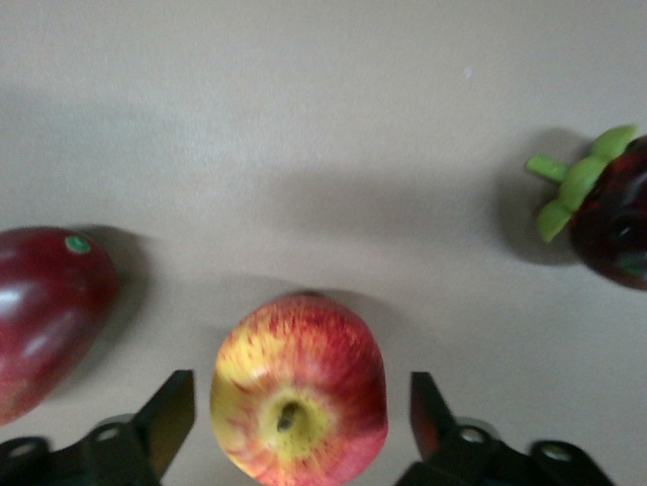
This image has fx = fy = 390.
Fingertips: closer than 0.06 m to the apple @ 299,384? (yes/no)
Yes.
